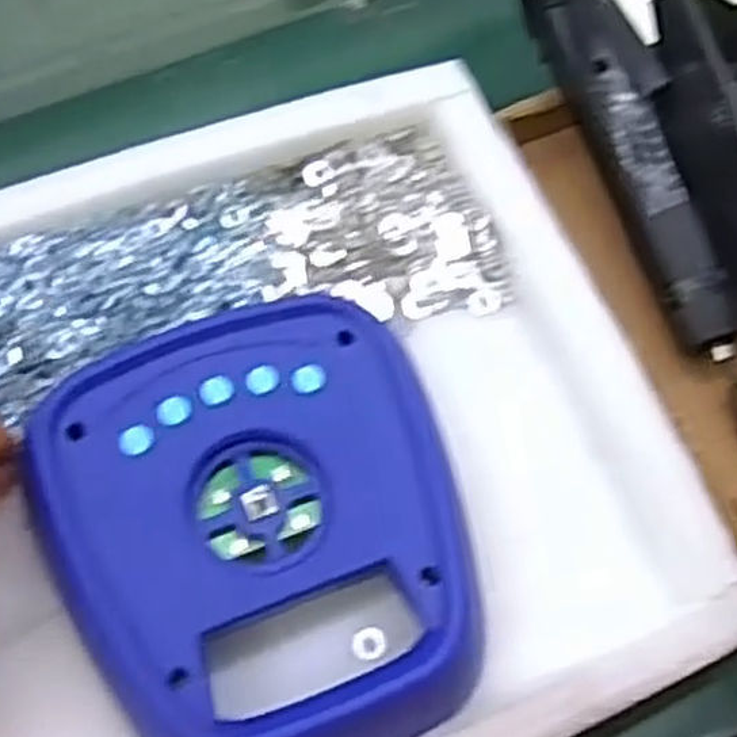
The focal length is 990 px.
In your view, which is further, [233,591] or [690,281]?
[690,281]

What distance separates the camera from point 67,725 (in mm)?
378

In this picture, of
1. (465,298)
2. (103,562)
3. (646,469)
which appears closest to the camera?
(103,562)

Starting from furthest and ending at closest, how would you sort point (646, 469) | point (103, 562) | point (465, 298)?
point (465, 298)
point (646, 469)
point (103, 562)

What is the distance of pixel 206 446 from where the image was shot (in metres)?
0.378

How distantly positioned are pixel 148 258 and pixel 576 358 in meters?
0.193

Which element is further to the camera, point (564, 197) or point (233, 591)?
point (564, 197)

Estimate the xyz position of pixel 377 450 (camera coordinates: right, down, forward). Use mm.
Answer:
(3, 32, 384)

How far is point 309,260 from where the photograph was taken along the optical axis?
449 millimetres

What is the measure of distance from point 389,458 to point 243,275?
0.380 ft

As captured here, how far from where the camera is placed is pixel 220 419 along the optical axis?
382mm

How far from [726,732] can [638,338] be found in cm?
17.0

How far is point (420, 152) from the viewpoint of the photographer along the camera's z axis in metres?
0.476

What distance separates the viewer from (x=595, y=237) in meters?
0.479

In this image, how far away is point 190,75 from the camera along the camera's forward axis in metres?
0.518

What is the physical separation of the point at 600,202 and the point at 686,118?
2.29 inches

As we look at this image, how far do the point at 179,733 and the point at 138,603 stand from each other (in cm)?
4.6

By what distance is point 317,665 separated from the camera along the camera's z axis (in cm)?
38.2

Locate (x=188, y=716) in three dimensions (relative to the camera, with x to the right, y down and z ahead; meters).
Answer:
(-0.062, 0.119, 0.339)

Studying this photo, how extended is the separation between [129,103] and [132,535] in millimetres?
253

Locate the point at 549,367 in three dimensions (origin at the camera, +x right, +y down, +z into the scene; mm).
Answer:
(79, 0, 439)

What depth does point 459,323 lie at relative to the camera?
1.480 ft

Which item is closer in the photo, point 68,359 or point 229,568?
point 229,568
